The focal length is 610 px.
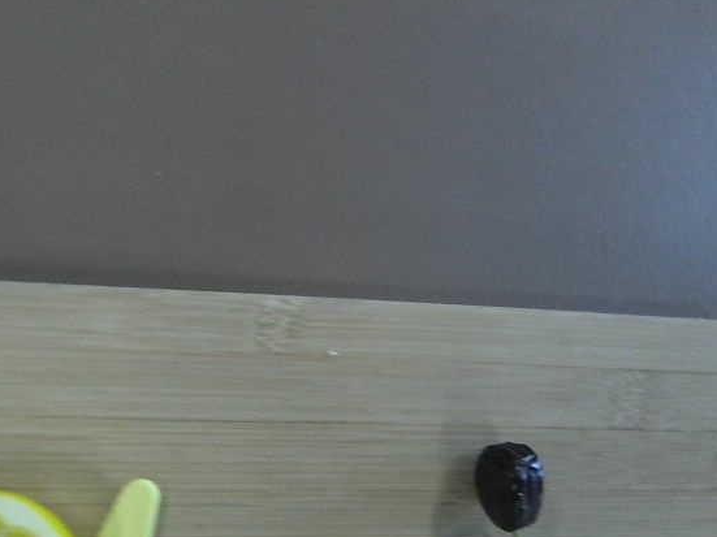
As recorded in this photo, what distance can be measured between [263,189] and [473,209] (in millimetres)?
84

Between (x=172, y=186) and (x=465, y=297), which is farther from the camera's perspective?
(x=465, y=297)

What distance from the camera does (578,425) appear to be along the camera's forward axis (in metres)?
0.24

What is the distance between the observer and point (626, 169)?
0.26 m

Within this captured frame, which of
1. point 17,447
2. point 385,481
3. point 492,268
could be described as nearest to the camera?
point 17,447

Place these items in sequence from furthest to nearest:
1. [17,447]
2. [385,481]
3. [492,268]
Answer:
[492,268] → [385,481] → [17,447]

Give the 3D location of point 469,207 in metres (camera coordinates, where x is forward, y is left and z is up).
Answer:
(0.243, -0.044, 0.025)

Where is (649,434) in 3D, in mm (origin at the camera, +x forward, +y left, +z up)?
(246, -118, -67)

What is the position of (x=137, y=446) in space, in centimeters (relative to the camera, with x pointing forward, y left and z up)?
(20.4, 7.5, -6.1)

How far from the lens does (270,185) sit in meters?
0.23

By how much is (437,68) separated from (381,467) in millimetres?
156

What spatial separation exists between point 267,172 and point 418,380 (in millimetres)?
96

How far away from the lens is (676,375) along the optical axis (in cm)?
24.9

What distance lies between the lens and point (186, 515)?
0.21 m

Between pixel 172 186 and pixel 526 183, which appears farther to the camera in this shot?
pixel 526 183

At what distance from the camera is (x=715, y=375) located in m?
0.25

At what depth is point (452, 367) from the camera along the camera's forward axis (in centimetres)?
22.9

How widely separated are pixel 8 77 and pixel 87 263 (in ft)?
0.23

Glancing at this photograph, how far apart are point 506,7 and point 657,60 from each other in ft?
0.24

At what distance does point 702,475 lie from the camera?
25.1 centimetres

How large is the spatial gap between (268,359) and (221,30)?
122 mm

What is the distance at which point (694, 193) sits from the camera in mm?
267

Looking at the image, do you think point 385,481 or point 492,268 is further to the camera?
point 492,268
